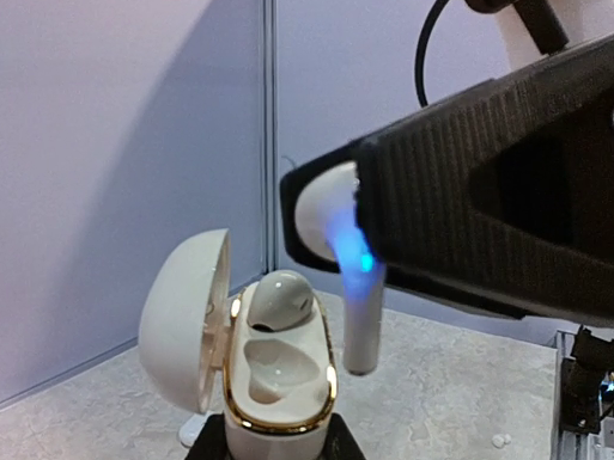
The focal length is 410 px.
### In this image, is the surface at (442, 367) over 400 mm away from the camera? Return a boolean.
True

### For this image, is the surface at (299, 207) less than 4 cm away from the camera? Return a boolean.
False

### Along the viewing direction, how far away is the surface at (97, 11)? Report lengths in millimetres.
546 mm

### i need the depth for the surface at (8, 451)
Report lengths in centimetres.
39.4 cm

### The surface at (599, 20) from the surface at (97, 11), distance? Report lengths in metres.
0.697 m

